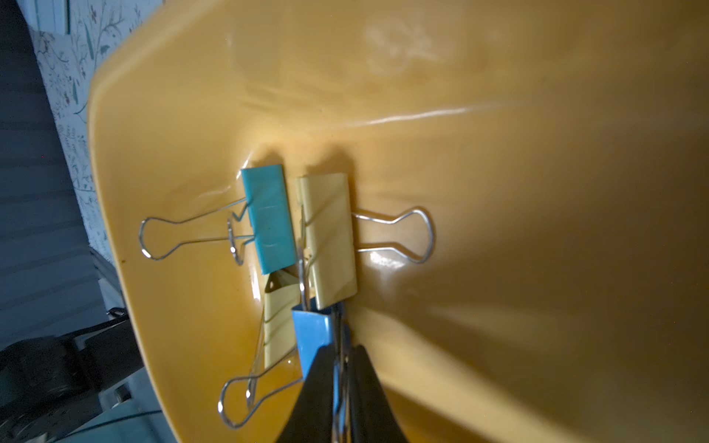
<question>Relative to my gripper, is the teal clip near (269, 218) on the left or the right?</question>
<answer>left</answer>
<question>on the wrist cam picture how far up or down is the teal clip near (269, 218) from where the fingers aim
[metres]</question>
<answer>0.033 up</answer>
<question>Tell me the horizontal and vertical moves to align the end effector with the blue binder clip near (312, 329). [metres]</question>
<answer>0.014 left, 0.002 up</answer>
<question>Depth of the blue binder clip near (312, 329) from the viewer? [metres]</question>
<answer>0.105</answer>
